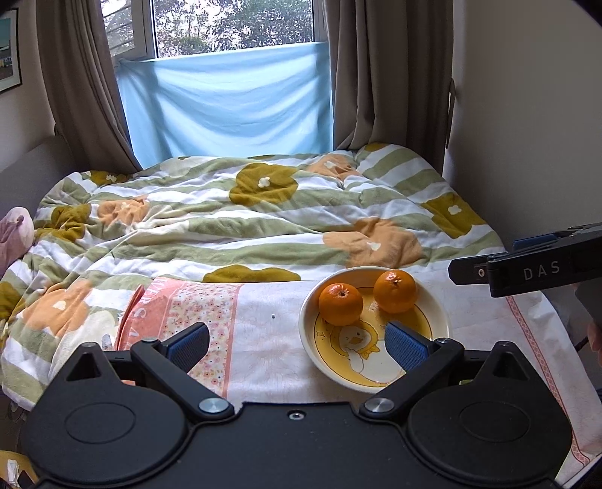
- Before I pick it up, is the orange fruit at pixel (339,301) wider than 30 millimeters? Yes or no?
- Yes
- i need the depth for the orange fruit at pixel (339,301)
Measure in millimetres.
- Approx. 348 millimeters
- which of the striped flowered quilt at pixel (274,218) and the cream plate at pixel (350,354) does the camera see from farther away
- The striped flowered quilt
